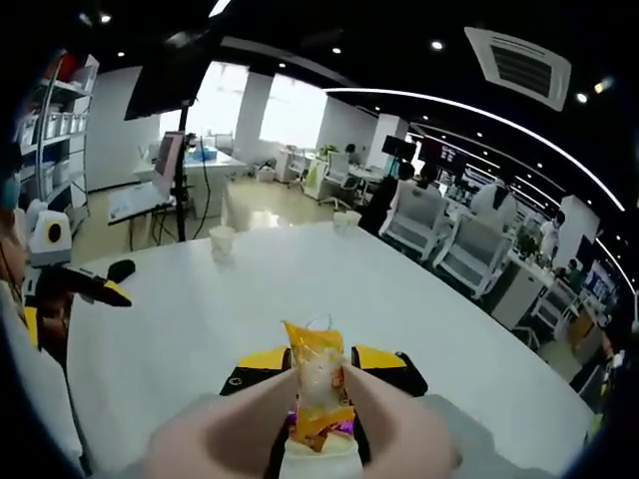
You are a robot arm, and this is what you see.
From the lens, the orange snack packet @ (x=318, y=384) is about 9.9 centimetres away.
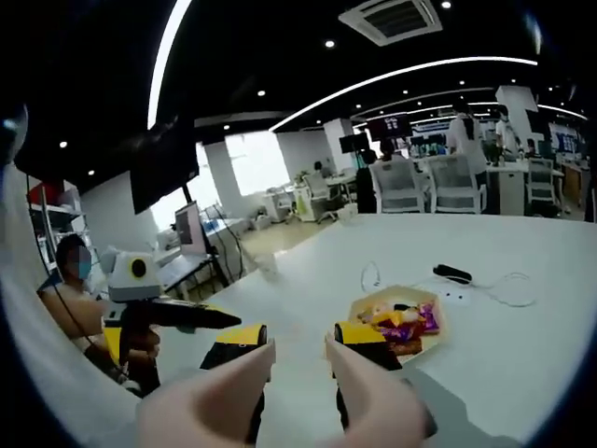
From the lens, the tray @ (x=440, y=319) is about 28.2 centimetres away.
